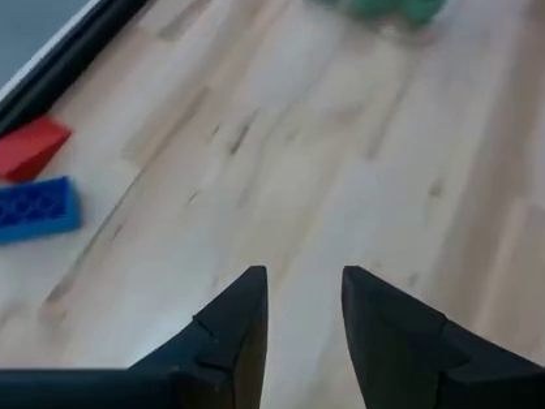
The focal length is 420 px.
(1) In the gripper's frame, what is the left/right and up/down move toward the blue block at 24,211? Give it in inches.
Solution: left by 6.9 / down by 1.6
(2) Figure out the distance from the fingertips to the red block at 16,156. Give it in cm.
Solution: 27.1
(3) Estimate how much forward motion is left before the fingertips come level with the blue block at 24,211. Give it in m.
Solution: 0.171
